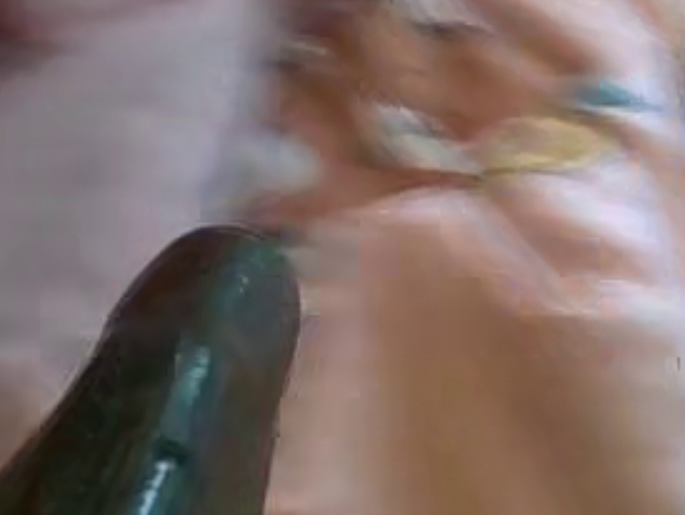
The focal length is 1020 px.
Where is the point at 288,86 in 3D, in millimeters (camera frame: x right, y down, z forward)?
(-23, -72, 421)

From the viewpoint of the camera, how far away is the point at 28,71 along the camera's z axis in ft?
1.113

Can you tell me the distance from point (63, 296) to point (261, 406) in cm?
21.7

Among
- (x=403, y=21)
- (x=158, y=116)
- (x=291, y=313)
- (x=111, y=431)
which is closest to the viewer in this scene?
(x=111, y=431)

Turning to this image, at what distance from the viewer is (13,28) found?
0.381 metres

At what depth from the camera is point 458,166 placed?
376mm

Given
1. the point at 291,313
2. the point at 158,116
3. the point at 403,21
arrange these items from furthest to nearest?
the point at 403,21 > the point at 158,116 > the point at 291,313

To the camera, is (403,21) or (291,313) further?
(403,21)

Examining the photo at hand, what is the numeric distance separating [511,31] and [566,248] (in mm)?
246

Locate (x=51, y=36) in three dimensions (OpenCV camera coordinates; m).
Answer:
(-0.102, -0.078, 0.363)

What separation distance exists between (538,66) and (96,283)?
234 millimetres

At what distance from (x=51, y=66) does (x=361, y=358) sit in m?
0.164

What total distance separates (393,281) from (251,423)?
17.4cm

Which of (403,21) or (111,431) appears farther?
(403,21)

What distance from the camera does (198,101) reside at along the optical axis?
1.189 ft

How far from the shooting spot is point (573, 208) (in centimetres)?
26.1

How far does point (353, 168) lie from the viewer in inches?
14.84

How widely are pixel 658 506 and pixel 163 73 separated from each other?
0.228 meters

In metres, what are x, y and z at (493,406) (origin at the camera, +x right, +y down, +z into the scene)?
(0.034, 0.034, 0.228)

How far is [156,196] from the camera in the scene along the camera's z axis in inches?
12.95

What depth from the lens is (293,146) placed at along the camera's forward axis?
1.279ft

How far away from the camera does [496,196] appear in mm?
270

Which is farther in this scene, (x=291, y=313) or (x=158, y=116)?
(x=158, y=116)
